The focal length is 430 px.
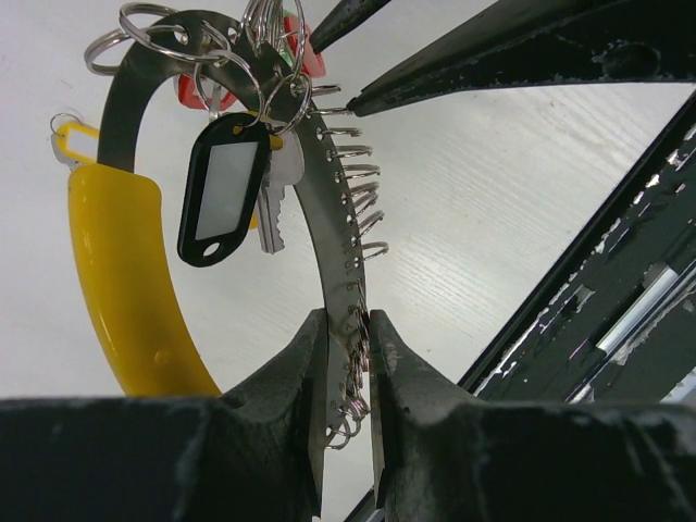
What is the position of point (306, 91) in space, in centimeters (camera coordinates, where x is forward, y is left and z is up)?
(11.8, 1.4, 4.7)

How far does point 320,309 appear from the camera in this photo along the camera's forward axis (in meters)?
0.138

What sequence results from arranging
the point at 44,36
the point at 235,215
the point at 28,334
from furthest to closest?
the point at 28,334 → the point at 44,36 → the point at 235,215

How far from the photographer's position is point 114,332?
7.8 centimetres

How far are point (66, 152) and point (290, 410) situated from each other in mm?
287

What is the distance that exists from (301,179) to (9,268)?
29.6 centimetres

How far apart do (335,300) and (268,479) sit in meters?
0.088

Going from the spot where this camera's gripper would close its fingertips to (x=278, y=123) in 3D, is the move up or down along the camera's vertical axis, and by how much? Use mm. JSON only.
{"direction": "up", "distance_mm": 55}

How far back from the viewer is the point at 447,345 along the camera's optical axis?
30.4cm

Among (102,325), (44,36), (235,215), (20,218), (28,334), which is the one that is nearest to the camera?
(102,325)

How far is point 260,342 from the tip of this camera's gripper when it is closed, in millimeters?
179

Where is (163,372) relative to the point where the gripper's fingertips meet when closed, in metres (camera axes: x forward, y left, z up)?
(-0.064, 0.036, -0.003)

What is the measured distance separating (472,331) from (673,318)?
0.434 ft

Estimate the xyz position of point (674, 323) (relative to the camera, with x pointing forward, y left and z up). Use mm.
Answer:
(282, -215, -43)

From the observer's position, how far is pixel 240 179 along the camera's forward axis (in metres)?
0.108

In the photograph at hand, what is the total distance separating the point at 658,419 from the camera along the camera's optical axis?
32mm

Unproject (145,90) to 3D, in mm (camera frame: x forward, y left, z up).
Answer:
(83, 41, 33)

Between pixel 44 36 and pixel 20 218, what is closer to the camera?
pixel 44 36

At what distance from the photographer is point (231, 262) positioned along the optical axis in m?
0.291

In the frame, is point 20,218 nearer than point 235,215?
No

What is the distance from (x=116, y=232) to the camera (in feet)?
0.253

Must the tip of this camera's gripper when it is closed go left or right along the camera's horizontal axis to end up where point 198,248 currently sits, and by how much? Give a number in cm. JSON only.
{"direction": "left", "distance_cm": 3.9}

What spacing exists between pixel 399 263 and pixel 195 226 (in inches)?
7.55

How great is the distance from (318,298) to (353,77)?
145 millimetres

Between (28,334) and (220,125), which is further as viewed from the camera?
(28,334)

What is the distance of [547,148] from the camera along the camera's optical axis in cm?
25.6

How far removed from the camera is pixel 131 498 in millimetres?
29
